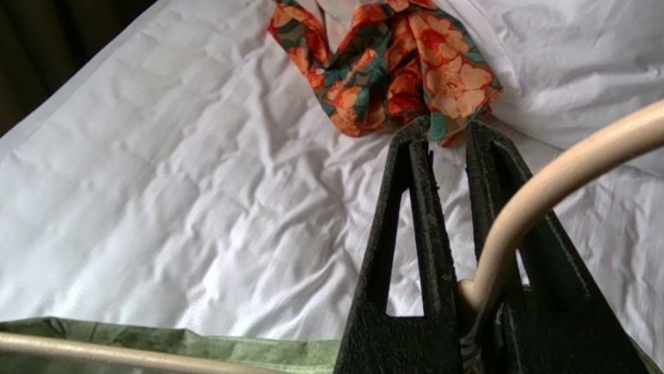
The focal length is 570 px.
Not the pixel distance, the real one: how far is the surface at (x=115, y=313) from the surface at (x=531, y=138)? about 592 mm
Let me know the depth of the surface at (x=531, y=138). about 818 mm
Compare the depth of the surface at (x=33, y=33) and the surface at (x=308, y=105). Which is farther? the surface at (x=33, y=33)
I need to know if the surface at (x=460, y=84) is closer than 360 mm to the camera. no
